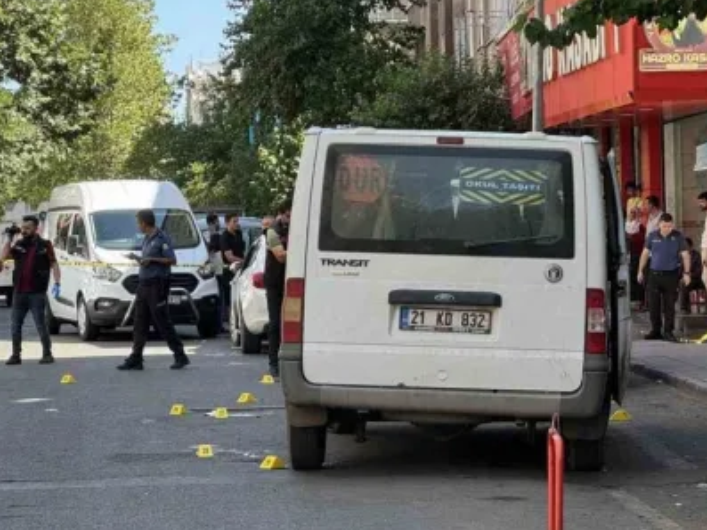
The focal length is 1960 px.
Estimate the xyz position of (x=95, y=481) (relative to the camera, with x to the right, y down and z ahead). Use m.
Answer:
(-1.54, 1.29, 11.65)

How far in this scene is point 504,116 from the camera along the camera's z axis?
4199cm

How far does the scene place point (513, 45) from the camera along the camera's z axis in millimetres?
40699

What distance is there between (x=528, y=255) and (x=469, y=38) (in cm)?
4186

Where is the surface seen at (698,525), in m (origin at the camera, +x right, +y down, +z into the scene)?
(1.74, 1.31, 9.88)

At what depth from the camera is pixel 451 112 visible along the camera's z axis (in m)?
42.0

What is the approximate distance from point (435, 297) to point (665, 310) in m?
13.8

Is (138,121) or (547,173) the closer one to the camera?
(547,173)

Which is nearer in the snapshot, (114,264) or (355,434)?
(355,434)

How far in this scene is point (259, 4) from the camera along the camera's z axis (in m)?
46.2

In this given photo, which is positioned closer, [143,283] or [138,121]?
[143,283]

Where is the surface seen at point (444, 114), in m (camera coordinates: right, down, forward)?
(1.93, -3.20, 41.75)

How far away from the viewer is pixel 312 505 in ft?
34.2

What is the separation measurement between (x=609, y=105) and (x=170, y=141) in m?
45.8

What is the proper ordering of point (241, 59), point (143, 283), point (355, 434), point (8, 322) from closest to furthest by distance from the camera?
point (355, 434), point (143, 283), point (8, 322), point (241, 59)

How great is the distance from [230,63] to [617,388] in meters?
36.0

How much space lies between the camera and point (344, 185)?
1152cm

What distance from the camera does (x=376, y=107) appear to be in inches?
1658

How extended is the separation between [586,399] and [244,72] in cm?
3641

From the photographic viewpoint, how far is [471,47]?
52753 millimetres

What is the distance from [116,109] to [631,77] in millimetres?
50968

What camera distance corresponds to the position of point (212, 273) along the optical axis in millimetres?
28553

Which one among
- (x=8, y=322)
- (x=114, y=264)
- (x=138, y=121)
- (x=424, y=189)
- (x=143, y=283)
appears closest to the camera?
(x=424, y=189)
